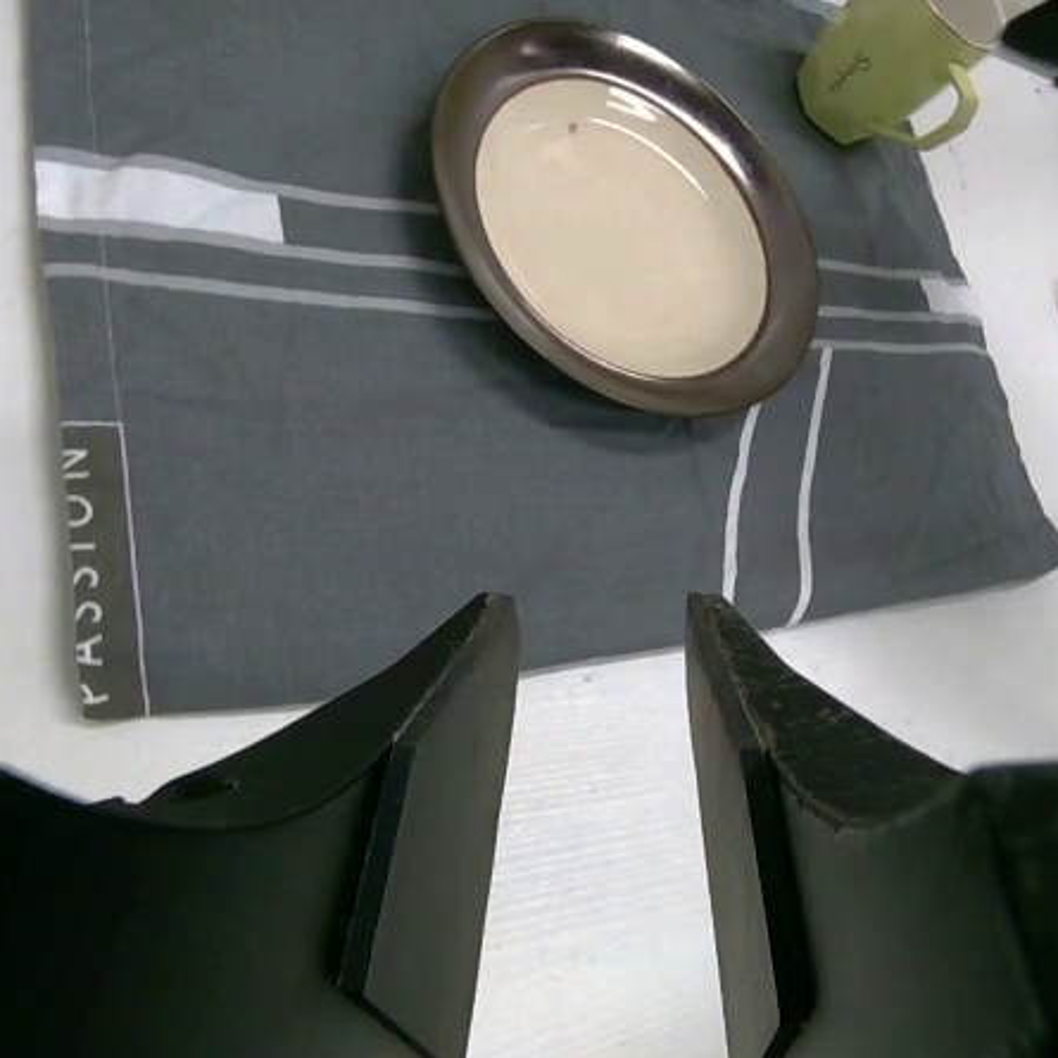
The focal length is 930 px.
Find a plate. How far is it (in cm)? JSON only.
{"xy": [628, 227], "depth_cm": 48.0}
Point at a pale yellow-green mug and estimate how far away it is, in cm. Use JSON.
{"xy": [923, 17], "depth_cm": 51.7}
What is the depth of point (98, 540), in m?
0.310
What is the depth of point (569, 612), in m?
0.402
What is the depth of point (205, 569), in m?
0.327
